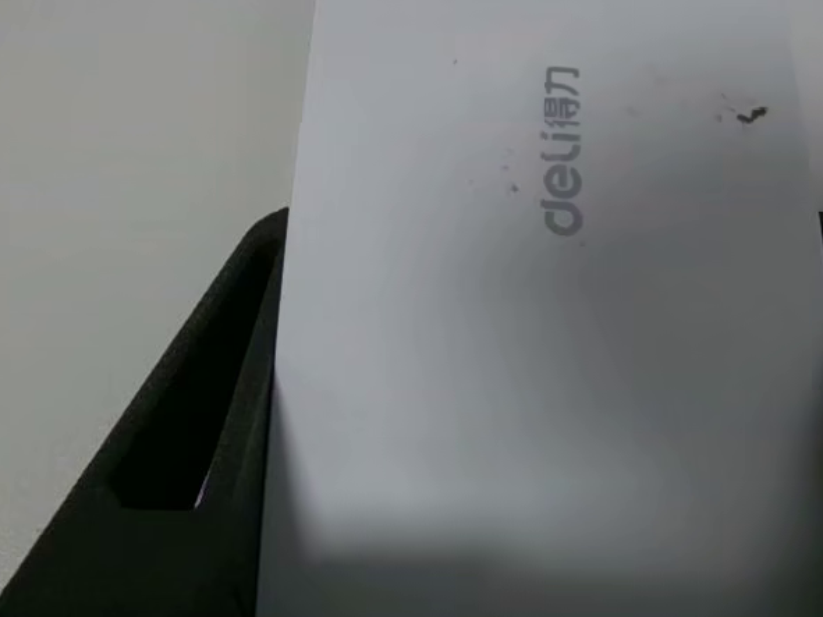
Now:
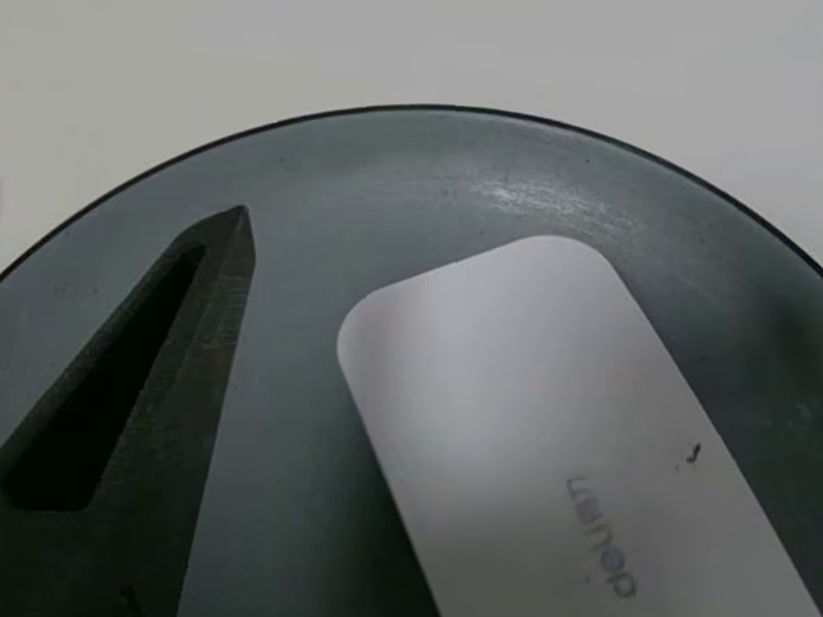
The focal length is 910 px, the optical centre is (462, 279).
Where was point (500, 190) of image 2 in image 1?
out of view
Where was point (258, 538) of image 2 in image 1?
out of view
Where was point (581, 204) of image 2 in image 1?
out of view
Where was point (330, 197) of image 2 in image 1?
out of view
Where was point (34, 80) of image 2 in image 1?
out of view
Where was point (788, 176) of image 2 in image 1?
out of view
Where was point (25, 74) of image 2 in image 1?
out of view
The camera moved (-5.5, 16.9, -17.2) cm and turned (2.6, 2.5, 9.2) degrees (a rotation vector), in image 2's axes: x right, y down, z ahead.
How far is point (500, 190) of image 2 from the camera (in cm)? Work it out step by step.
Same point in image 1: out of view, so can't triangulate
Depth by eye: about 23.1 cm
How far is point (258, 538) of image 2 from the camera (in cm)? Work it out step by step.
Same point in image 1: out of view, so can't triangulate
Depth by eye: about 19.7 cm
